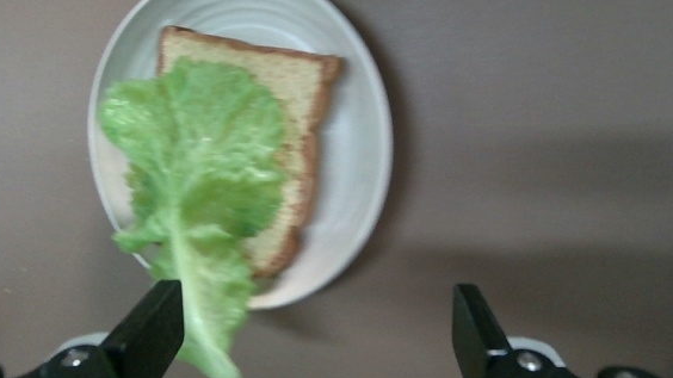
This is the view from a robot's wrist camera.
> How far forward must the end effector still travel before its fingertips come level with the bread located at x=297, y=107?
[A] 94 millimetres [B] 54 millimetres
[A]
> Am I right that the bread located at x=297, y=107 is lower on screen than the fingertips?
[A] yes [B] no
[B]
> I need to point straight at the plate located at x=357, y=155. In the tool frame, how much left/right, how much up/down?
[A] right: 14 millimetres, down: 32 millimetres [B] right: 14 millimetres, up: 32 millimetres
[B]
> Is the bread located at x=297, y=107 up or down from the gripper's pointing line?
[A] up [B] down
[A]
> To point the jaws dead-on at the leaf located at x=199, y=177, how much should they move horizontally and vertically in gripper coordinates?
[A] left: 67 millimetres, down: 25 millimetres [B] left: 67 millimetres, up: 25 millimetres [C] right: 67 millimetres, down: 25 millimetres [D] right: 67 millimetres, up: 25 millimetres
[B]
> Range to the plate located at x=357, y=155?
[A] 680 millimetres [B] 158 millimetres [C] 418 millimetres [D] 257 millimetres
[D]
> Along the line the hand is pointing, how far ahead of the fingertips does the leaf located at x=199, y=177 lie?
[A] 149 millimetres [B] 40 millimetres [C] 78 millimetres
[C]
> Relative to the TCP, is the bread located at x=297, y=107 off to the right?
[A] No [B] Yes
[A]
